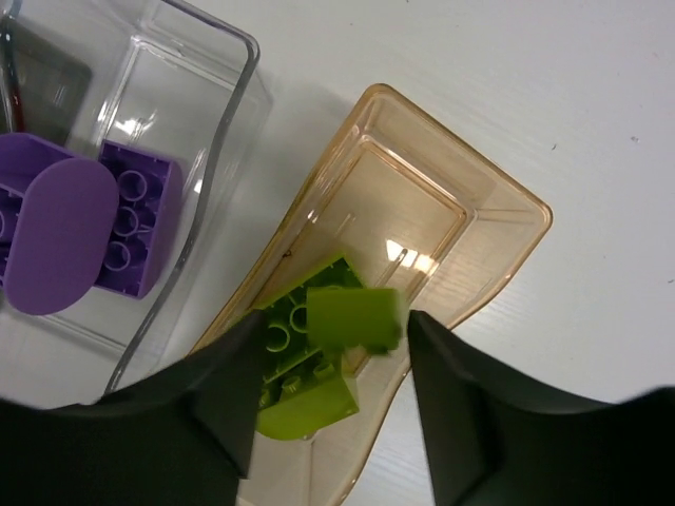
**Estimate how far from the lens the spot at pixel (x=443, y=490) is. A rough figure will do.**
10 cm

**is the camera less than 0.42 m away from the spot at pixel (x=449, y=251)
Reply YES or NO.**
YES

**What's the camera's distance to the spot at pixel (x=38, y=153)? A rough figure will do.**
15 cm

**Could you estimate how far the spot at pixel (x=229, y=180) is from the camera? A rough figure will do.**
20 cm

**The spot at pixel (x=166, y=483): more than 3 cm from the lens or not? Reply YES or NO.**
YES

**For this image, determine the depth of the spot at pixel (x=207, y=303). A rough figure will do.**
21 cm

